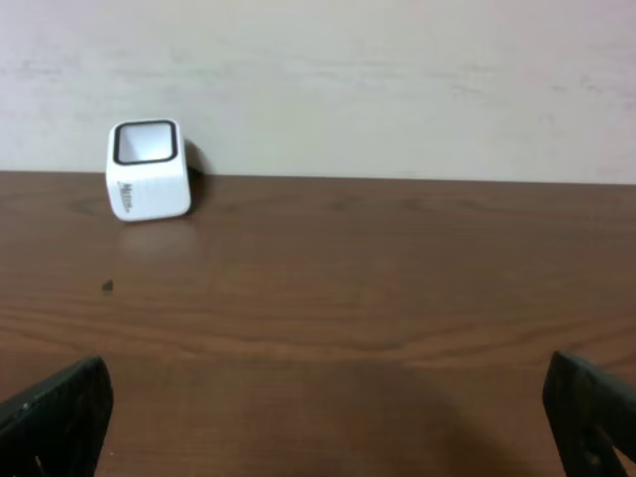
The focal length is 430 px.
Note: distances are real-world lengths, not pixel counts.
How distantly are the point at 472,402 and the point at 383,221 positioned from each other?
0.816 feet

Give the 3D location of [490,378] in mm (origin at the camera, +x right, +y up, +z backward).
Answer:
(121, -98, -299)

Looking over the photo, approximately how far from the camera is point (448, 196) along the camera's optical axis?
21.74 inches

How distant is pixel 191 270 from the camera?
414 millimetres

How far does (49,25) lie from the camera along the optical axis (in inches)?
20.84

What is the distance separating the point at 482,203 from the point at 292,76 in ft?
0.943

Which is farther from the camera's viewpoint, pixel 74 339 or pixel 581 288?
pixel 581 288

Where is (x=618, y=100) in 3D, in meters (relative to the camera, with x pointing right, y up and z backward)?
(0.375, 0.173, -0.527)

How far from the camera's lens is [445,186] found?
577 millimetres

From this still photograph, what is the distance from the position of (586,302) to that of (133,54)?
0.573m

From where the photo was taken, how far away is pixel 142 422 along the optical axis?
10.75 inches

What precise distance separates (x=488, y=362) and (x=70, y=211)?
1.611 feet

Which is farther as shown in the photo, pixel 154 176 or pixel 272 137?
pixel 272 137

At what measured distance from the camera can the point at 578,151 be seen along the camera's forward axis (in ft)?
1.852

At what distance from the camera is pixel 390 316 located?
0.356m

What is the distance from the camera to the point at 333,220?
0.498 m

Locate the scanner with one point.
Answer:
[147,168]

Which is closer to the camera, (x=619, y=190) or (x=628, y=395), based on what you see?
(x=628, y=395)
